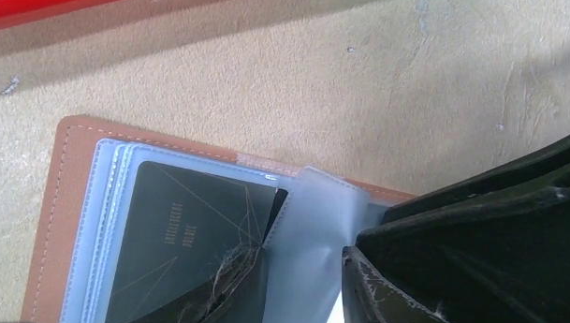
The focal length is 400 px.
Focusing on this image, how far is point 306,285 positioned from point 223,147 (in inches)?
2.49

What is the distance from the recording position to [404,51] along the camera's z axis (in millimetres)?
165

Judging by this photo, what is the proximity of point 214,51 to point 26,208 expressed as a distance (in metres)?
0.084

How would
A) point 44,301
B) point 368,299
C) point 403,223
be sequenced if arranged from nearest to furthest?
point 368,299, point 403,223, point 44,301

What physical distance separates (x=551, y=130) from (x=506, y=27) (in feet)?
0.179

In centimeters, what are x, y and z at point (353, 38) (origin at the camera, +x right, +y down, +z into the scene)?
(2.7, -4.8, 16.0)

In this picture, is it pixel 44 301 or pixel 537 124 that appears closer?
pixel 44 301

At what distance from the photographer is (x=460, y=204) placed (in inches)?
4.46

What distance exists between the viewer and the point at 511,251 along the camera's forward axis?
0.332ft

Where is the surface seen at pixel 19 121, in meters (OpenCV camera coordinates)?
(-0.086, -0.013, 0.140)

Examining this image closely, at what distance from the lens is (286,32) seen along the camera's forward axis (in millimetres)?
155

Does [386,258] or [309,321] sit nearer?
[386,258]

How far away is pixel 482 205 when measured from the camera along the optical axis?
105 millimetres

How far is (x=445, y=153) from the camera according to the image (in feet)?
0.566

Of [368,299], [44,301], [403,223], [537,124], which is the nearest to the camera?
[368,299]

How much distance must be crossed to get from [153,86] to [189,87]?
12 mm

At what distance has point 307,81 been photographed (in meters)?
0.158

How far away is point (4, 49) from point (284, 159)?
0.097 m

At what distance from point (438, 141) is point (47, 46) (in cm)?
15.0

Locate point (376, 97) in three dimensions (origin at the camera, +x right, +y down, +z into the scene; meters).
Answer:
(0.038, -0.026, 0.164)

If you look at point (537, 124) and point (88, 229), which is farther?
point (537, 124)

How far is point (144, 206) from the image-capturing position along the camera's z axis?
0.145 m

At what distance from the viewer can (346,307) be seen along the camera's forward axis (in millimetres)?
126
